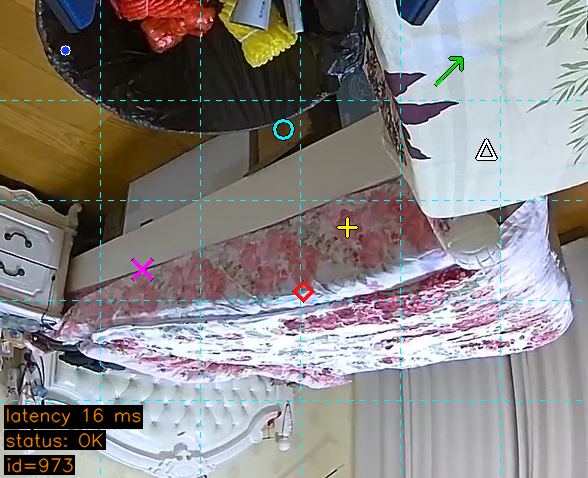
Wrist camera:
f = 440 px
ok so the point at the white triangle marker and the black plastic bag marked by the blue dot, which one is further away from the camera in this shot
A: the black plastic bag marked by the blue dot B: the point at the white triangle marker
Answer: B
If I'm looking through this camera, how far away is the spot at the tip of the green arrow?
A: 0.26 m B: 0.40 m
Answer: A
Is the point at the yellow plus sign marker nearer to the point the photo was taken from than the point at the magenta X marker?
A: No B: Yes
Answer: B
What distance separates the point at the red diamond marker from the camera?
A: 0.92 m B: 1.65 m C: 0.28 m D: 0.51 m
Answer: A
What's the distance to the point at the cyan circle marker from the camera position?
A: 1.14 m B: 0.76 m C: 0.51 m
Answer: A
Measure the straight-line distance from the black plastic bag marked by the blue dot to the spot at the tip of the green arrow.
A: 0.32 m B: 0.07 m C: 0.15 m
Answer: A
